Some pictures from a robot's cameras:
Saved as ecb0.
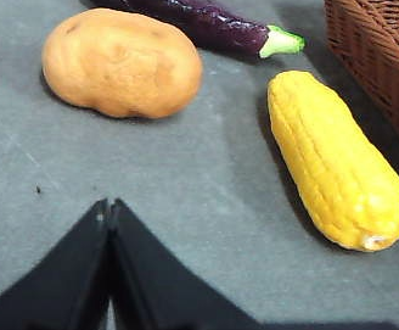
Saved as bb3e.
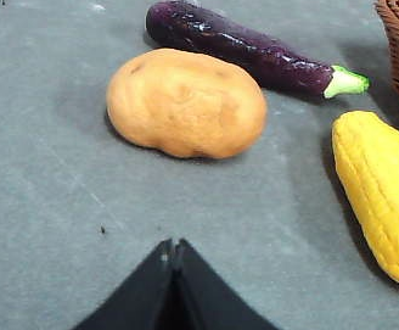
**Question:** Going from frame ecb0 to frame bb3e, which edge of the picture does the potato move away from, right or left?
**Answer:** left

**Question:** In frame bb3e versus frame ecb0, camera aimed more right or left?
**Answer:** left

